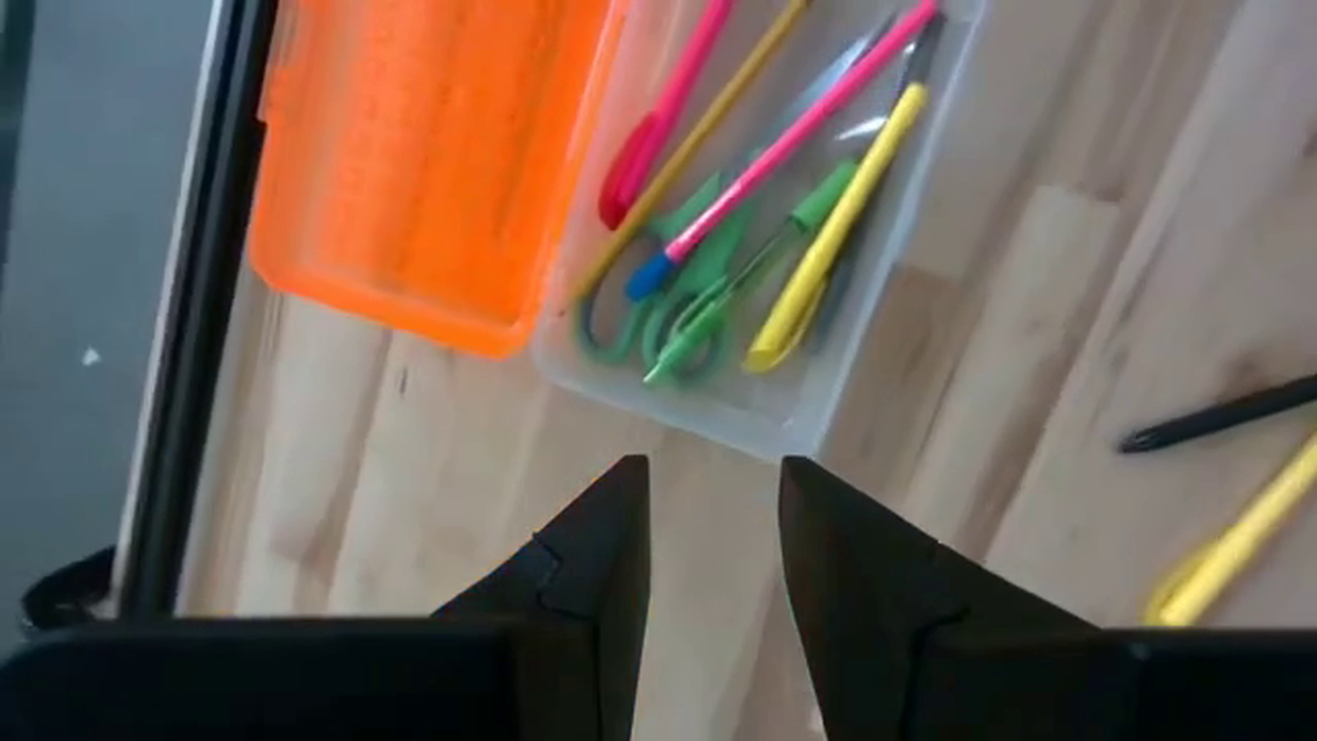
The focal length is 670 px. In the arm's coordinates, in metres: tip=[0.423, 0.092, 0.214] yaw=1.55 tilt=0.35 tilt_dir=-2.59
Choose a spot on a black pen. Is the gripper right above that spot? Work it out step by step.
Black pen: at (1278, 400)
Spot straight below the gripper: (773, 395)
Offset right in the image ≈ 0.205 m
Offset up in the image ≈ 0.000 m
Image right, in the arm's axes = (cos(yaw), sin(yaw)) = (cos(1.55), sin(1.55)) = (0.021, 1.000)
Image up, in the arm's axes = (-sin(yaw), cos(yaw)) = (-1.000, 0.021)
Move = offset right * image right + offset up * image up = 0.205 * (0.021, 1.000) + 0.000 * (-1.000, 0.021) = (0.004, 0.205) m
New position = tip + move = (0.423, 0.092) + (0.004, 0.205) = (0.427, 0.297) m
Length of the move = sqrt(0.004^2 + 0.205^2) = 0.205 m
Lined up (within 0.02 m)? 0.205 >= 0.02, so no
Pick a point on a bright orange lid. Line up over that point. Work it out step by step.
Bright orange lid: at (433, 103)
Spot straight below the gripper: (773, 395)
Offset right in the image ≈ -0.157 m
Offset up in the image ≈ 0.136 m
Image right, in the arm's axes = (cos(yaw), sin(yaw)) = (cos(1.55), sin(1.55)) = (0.021, 1.000)
Image up, in the arm's axes = (-sin(yaw), cos(yaw)) = (-1.000, 0.021)
Move = offset right * image right + offset up * image up = -0.157 * (0.021, 1.000) + 0.136 * (-1.000, 0.021) = (-0.139, -0.154) m
New position = tip + move = (0.423, 0.092) + (-0.139, -0.154) = (0.284, -0.062) m
Length of the move = sqrt((-0.139)^2 + (-0.154)^2) = 0.207 m
Lined up before the move (within 0.02 m)? 0.207 >= 0.02, so no
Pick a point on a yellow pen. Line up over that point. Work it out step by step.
Yellow pen: at (778, 336)
Spot straight below the gripper: (773, 395)
Offset right in the image ≈ 0.002 m
Offset up in the image ≈ 0.026 m
Image right, in the arm's axes = (cos(yaw), sin(yaw)) = (cos(1.55), sin(1.55)) = (0.021, 1.000)
Image up, in the arm's axes = (-sin(yaw), cos(yaw)) = (-1.000, 0.021)
Move = offset right * image right + offset up * image up = 0.002 * (0.021, 1.000) + 0.026 * (-1.000, 0.021) = (-0.026, 0.003) m
New position = tip + move = (0.423, 0.092) + (-0.026, 0.003) = (0.397, 0.095) m
Length of the move = sqrt((-0.026)^2 + 0.003^2) = 0.026 m
Lined up before the move (within 0.02 m)? 0.026 >= 0.02, so no
